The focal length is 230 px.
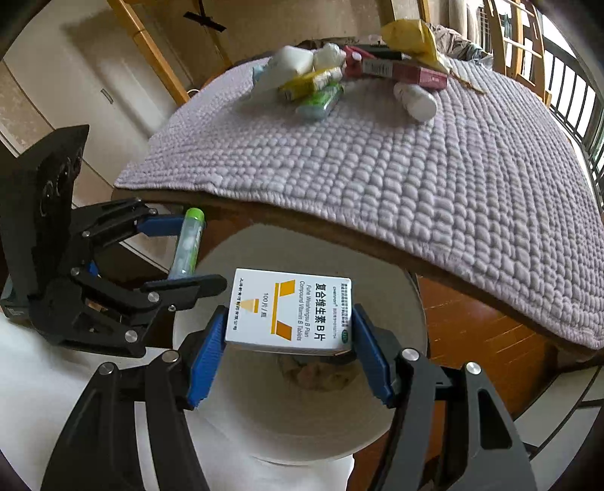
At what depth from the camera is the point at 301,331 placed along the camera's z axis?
0.103 m

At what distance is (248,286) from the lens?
11.1 centimetres

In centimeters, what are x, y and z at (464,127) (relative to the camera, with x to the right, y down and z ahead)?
(16.7, -12.1, 15.1)

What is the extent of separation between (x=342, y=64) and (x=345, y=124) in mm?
116

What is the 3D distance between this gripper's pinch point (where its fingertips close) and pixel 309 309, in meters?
0.025

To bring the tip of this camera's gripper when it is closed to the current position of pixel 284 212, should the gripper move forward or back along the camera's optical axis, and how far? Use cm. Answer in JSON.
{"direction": "forward", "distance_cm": 3.9}

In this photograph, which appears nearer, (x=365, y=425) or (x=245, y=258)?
(x=365, y=425)

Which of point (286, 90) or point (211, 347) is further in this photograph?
point (286, 90)

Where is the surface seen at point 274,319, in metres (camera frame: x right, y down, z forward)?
(-0.007, 0.030, 0.104)

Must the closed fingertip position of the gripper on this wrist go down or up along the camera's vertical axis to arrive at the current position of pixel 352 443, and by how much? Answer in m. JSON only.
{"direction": "down", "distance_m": 0.132}

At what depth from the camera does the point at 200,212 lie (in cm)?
16.8

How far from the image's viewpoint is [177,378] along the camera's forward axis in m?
0.067

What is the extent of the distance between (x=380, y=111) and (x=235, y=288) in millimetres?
211

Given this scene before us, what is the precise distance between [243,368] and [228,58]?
233.0cm

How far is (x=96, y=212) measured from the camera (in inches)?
5.60

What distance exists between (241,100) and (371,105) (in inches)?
7.80

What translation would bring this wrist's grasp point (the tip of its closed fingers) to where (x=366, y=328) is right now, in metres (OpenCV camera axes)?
(0.032, -0.005, -0.035)

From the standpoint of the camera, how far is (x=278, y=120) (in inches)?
8.87

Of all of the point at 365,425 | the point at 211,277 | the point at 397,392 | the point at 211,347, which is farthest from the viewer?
the point at 365,425

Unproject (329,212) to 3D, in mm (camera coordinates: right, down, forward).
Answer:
(26, -28, 152)

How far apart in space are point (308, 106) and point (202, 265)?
0.225m

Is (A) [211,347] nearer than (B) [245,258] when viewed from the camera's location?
Yes

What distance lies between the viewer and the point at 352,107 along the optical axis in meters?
0.203

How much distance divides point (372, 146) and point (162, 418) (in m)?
0.209

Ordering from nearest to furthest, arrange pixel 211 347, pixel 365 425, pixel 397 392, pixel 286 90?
pixel 397 392 → pixel 211 347 → pixel 365 425 → pixel 286 90

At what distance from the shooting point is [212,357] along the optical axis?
8.7 centimetres

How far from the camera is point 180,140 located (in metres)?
0.290
